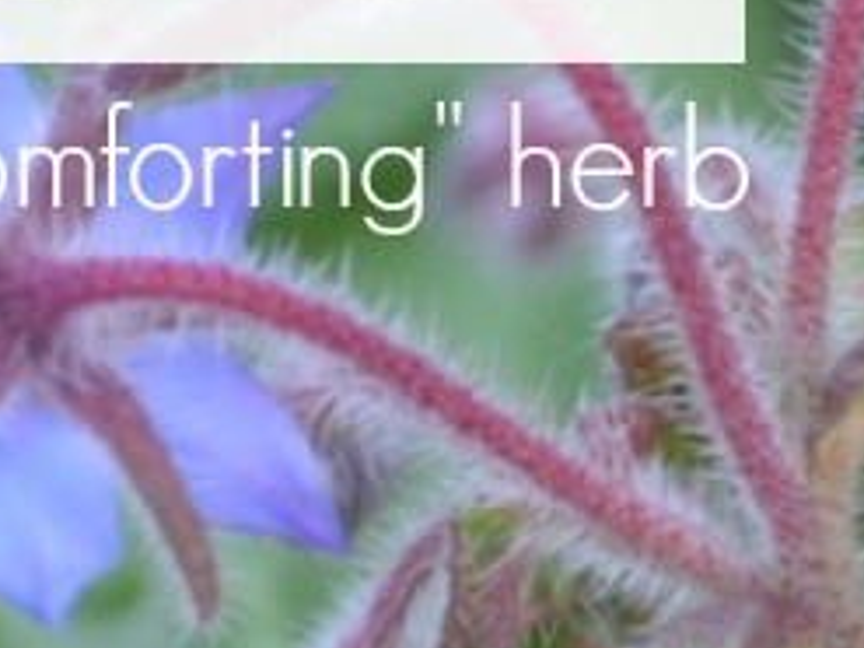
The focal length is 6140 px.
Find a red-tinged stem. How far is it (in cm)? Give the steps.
Pixel: (425, 401)
Endpoints: (61, 260), (760, 583)
Apparent size = √((760 − 61)² + (583 − 260)²) = 770 px
True size ≈ 2.8 cm
Distance from the camera = focal length × true size ÷ apparent size = 6140 × 2.8 ÷ 770 = 22.3 cm
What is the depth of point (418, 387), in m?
0.222
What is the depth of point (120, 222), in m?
0.229
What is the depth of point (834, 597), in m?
0.222
